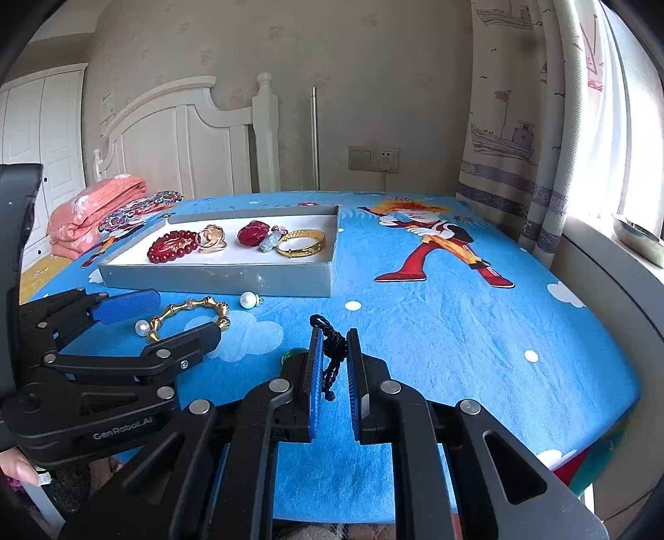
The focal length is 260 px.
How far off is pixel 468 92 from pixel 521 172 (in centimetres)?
42.5

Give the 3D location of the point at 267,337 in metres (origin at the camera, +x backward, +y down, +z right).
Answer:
(-0.173, 0.044, -0.046)

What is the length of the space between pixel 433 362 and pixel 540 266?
0.244 meters

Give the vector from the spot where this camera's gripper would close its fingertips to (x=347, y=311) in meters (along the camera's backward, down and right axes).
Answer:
(-0.069, -0.008, 0.009)

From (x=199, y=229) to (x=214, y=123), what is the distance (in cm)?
77.0

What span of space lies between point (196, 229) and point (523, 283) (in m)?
0.441

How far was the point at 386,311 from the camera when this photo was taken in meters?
0.196

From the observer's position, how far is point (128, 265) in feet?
0.679

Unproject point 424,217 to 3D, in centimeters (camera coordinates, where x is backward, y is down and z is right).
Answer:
(-40.9, -9.7, 15.4)

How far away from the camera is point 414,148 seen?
29.82 inches

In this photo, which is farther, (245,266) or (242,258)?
(242,258)

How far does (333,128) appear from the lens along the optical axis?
2.586 ft

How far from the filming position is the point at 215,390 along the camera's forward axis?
0.130 m

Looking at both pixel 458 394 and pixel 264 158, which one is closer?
pixel 458 394

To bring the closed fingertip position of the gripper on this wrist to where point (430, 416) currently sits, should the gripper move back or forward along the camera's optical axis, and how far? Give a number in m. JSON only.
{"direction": "back", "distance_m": 0.067}

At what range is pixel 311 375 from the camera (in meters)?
0.078

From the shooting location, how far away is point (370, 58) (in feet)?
2.067

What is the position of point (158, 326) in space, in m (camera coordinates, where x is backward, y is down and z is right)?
(-0.173, 0.043, -0.145)

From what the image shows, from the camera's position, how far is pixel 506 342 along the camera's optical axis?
0.155 meters

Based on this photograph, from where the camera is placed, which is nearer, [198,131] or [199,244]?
[199,244]

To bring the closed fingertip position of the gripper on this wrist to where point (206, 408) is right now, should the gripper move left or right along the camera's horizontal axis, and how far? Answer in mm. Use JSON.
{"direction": "left", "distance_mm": 37}

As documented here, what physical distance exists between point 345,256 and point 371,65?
0.784 m

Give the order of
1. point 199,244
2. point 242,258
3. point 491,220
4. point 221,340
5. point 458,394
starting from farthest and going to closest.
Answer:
point 491,220
point 199,244
point 242,258
point 221,340
point 458,394

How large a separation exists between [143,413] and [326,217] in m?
0.316

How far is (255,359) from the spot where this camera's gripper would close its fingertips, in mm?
60

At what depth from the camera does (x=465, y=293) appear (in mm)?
212

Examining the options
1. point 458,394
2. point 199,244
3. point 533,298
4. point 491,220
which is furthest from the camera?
point 491,220
